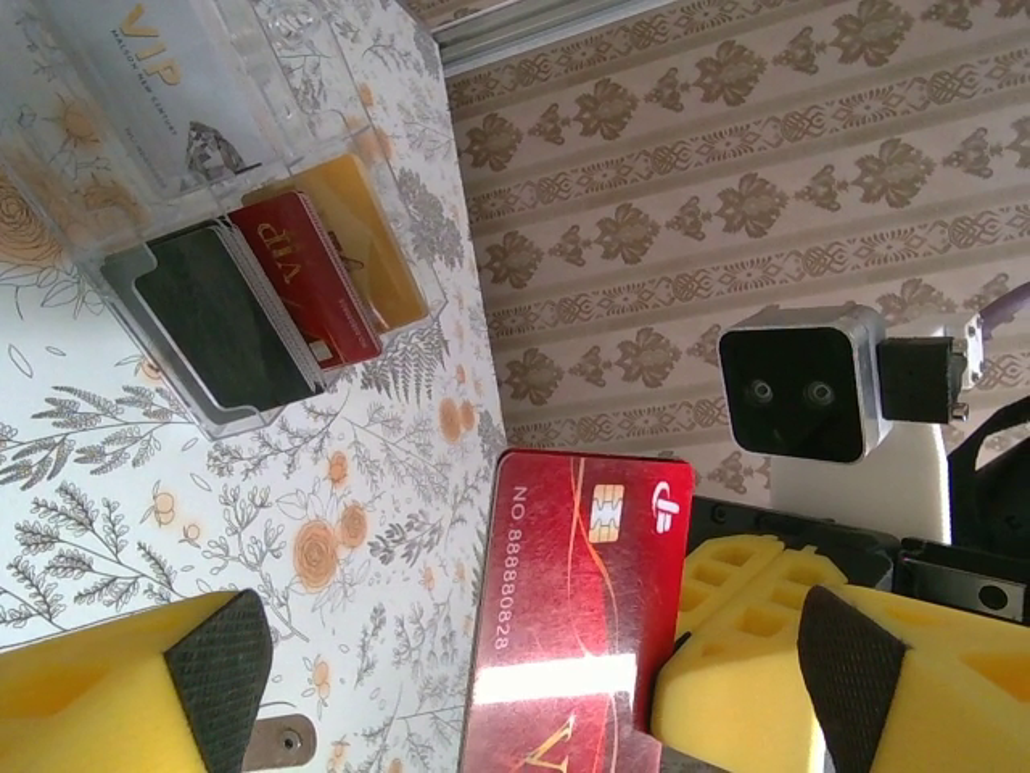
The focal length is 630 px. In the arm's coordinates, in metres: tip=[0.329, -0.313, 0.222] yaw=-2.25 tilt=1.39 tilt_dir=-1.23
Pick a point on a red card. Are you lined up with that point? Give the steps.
Red card: at (280, 226)
Where the gripper would land if it went straight down: left of the picture
Gap right in the picture ≈ 0.057 m
Gap up in the picture ≈ 0.185 m
Picture right, in the arm's axes = (cos(yaw), sin(yaw)) = (cos(-2.25), sin(-2.25)) = (-0.628, -0.778)
Picture up, in the arm's axes = (-sin(yaw), cos(yaw)) = (0.778, -0.628)
Move = gap right × picture right + gap up × picture up = 0.057 × (-0.628, -0.778) + 0.185 × (0.778, -0.628) = (0.108, -0.161) m
New position = tip + move = (0.329, -0.313) + (0.108, -0.161) = (0.437, -0.474) m
Length of the move = √(0.108² + (-0.161)²) = 0.194 m
Lined up (within 0.02 m)? 0.194 ≥ 0.02, so no
